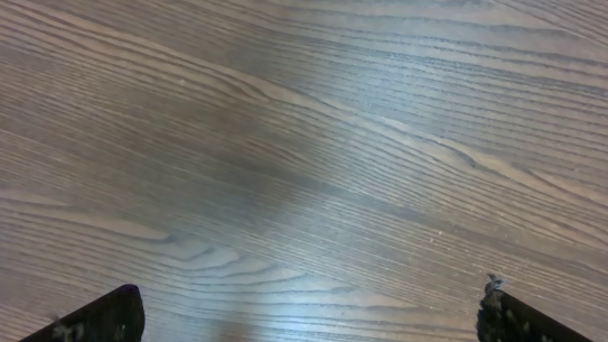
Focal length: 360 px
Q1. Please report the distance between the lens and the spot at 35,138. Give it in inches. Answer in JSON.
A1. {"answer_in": 12.9}

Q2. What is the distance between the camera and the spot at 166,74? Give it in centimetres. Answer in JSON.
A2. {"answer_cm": 31.6}

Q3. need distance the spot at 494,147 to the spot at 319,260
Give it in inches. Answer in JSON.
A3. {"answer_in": 7.6}

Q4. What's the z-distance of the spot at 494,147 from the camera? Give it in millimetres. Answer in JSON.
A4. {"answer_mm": 328}

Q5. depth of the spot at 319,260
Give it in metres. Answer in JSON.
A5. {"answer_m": 0.351}

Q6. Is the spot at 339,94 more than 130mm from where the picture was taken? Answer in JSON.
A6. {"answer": true}

